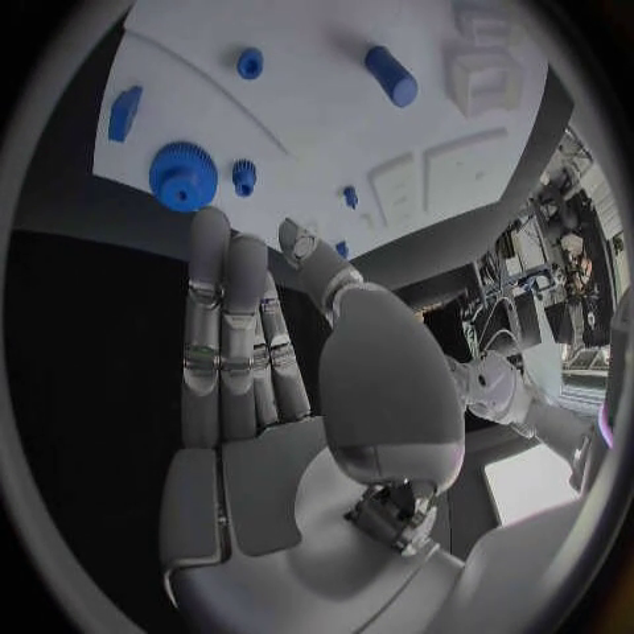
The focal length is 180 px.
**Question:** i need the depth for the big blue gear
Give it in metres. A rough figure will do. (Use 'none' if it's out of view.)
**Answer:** Roughly 0.10 m.

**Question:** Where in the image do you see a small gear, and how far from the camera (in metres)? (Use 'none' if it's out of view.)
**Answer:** [245, 175], 0.12 m

